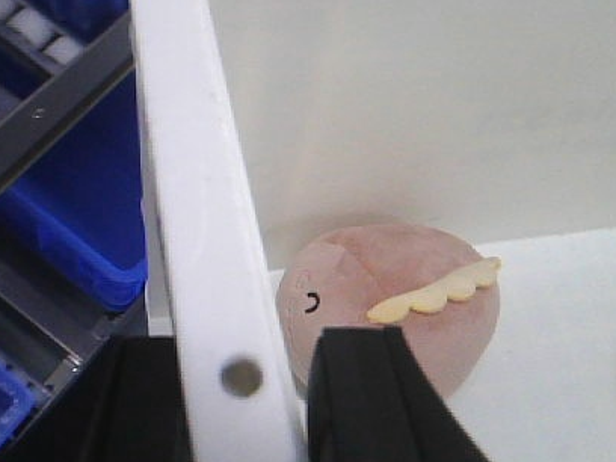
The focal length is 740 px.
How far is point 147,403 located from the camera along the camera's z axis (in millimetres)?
91

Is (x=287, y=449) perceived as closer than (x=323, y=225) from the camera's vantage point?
Yes

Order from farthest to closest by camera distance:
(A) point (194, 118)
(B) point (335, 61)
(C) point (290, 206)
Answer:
(C) point (290, 206) > (B) point (335, 61) > (A) point (194, 118)

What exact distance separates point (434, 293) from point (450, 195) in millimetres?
60

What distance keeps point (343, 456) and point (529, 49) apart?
0.207 metres

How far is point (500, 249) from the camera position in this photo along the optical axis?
0.392 m

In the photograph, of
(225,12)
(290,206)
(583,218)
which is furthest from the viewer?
(583,218)

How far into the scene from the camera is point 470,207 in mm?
355

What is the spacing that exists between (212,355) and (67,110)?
1.374 feet

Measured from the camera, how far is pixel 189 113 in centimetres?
11.7

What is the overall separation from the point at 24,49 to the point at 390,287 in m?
0.334

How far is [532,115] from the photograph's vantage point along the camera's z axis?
0.296m

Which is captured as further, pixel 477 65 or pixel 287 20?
pixel 477 65

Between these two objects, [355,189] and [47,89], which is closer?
[355,189]

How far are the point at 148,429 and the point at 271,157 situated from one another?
0.200 m

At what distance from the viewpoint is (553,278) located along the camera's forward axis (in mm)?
389

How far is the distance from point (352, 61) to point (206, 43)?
120 mm

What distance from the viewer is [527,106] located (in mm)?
290

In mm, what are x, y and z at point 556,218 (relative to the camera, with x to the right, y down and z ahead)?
(124, -7, 387)

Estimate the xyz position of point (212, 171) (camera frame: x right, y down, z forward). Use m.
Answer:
(-0.015, -0.009, 0.113)

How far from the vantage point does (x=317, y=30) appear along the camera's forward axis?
0.221 m

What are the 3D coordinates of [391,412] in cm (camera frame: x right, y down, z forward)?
(1.0, 2.1, 8.8)

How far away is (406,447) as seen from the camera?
0.083 metres
